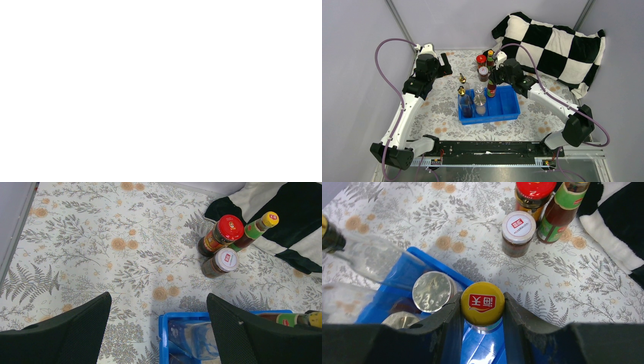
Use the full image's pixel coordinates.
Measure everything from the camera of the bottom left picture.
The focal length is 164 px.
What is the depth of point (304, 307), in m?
0.534
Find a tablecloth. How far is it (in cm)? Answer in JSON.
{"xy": [95, 250], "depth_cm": 44.4}
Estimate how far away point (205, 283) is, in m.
0.485
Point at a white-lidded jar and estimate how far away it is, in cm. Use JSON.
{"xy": [222, 262], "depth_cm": 40.2}
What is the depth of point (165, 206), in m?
0.522
